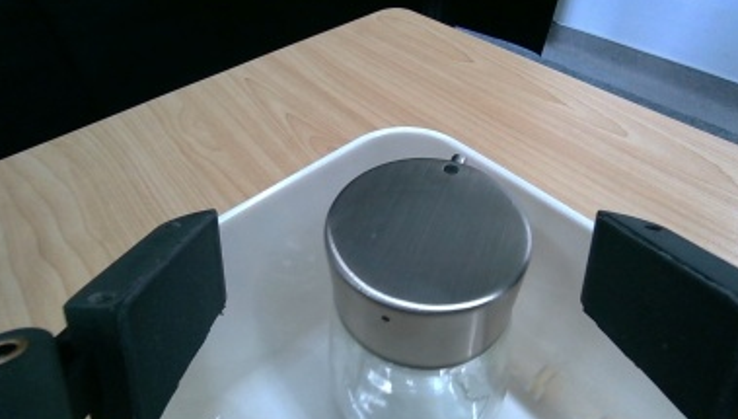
<question>What's the range from the camera to the spot at 141,92?</question>
<answer>100.5 cm.</answer>
<question>From the viewpoint of this shot, is the white tray at 275,191 under 7.6 cm away? (Y/N)</question>
<answer>N.</answer>
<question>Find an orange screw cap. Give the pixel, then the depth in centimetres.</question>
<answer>I don't see an orange screw cap.</answer>
<question>Need depth of the spot at 378,102 from the camera.</question>
<answer>33.7 cm.</answer>
